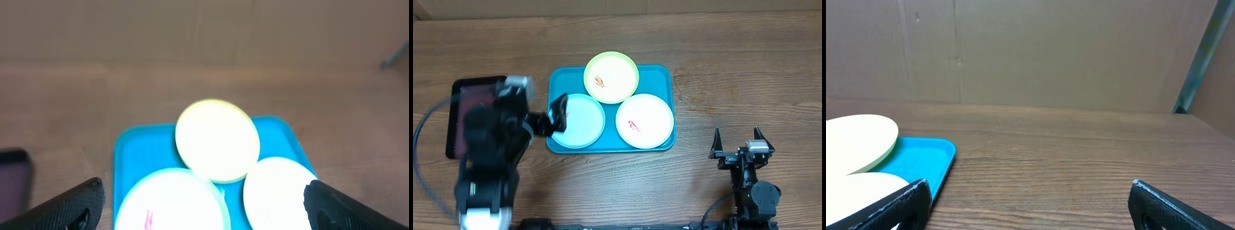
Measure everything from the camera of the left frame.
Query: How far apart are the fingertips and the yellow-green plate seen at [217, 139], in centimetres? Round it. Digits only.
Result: 38
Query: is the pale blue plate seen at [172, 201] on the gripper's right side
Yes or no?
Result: no
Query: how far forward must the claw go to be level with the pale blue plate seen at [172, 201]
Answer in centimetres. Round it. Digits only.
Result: 20
